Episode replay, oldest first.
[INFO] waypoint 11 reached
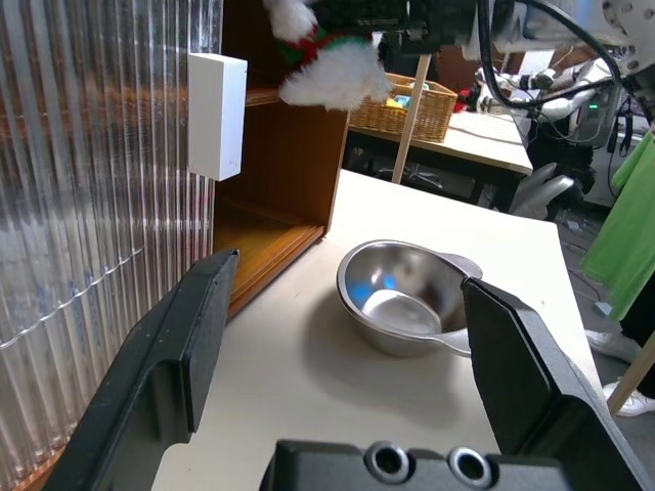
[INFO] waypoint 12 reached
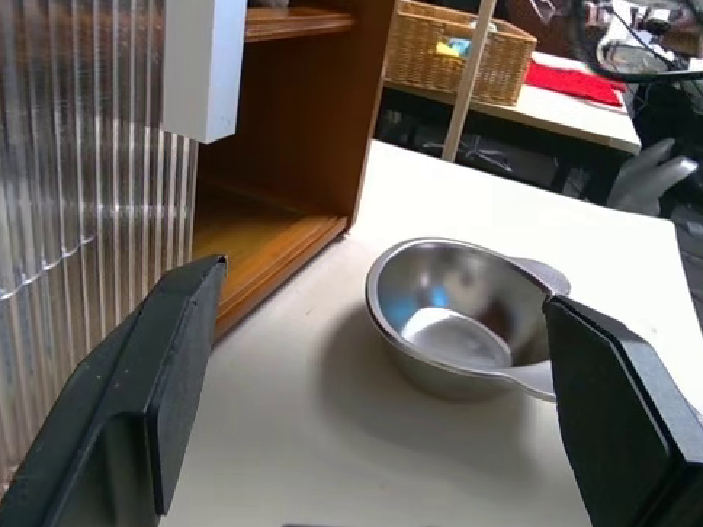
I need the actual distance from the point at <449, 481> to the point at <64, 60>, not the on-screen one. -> around 0.238 meters
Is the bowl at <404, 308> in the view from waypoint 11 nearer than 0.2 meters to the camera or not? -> no
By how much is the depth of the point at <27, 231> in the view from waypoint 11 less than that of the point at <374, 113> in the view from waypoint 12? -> 0.276 meters
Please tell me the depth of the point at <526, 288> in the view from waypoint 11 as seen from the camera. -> around 0.453 meters
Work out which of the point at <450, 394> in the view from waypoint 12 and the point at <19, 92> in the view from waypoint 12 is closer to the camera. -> the point at <19, 92> in the view from waypoint 12
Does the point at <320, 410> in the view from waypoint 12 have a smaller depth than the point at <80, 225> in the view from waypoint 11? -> no
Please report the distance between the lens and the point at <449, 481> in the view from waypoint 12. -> around 0.277 meters
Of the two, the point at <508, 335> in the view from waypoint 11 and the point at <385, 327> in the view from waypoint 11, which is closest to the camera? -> the point at <508, 335> in the view from waypoint 11
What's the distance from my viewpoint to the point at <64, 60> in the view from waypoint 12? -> around 0.165 meters
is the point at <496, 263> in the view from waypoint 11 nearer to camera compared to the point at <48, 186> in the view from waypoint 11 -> no
